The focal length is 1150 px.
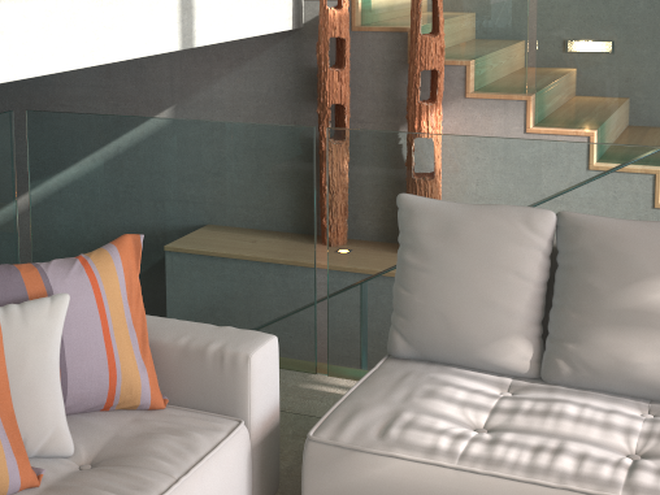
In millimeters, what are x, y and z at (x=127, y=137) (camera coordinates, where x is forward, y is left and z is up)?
(4644, 826, 449)

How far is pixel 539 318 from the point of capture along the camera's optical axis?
351 cm

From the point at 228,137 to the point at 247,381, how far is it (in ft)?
5.09

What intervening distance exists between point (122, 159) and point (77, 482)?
2.13 metres

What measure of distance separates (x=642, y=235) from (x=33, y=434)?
5.80ft

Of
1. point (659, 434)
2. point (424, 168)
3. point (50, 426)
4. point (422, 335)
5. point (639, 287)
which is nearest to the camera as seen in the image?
point (50, 426)

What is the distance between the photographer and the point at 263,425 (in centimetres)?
325

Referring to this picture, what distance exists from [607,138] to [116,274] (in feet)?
11.8

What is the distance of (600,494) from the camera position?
2.82 metres

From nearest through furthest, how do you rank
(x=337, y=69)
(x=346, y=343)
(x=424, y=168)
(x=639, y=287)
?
1. (x=639, y=287)
2. (x=424, y=168)
3. (x=346, y=343)
4. (x=337, y=69)

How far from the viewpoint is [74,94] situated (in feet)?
23.2

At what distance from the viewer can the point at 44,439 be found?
9.45 ft

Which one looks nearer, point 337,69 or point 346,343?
point 346,343

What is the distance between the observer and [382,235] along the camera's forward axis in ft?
14.3

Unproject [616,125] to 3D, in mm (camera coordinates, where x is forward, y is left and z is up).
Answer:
(6043, -1465, 635)

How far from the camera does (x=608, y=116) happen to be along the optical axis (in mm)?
6046

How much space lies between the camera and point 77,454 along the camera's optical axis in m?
2.95

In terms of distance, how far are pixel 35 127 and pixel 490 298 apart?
2265 millimetres

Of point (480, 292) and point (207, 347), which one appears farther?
point (480, 292)

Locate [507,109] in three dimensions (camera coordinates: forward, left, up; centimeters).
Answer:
(613, -93, 73)

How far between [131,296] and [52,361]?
1.14 ft

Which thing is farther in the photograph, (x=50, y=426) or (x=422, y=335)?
(x=422, y=335)

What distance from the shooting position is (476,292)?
3492mm
